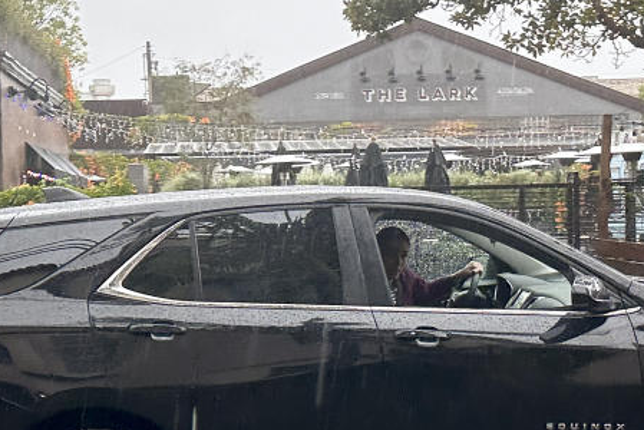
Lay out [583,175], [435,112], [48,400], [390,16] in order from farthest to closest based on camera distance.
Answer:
[435,112], [583,175], [390,16], [48,400]

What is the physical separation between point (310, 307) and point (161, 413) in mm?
801

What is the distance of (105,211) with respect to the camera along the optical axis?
575cm

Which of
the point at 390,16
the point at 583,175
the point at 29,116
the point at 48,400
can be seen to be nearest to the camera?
the point at 48,400

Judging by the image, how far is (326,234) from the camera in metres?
5.81

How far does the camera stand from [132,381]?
545 cm

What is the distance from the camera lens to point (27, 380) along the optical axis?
539 centimetres

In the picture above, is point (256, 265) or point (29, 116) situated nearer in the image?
point (256, 265)

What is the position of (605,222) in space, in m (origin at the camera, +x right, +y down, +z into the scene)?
(3.32, 0.10, 15.19)

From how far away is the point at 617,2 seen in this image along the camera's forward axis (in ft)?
59.2

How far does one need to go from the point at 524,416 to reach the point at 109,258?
1.95 m

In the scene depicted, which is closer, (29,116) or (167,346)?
(167,346)

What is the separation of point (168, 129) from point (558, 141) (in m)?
13.6

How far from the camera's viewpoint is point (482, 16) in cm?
1795

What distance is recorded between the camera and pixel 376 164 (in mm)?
18919

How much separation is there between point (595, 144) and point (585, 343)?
1398 inches

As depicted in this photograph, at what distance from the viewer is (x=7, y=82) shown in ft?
72.0

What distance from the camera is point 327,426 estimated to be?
218 inches

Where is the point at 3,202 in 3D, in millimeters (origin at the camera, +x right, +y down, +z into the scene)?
(-4210, -162, 16826)

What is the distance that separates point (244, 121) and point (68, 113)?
2097cm

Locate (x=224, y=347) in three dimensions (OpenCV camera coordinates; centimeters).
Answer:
(-42, 57, 552)

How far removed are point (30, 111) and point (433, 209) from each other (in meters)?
19.7

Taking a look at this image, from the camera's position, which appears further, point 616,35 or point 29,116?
point 29,116
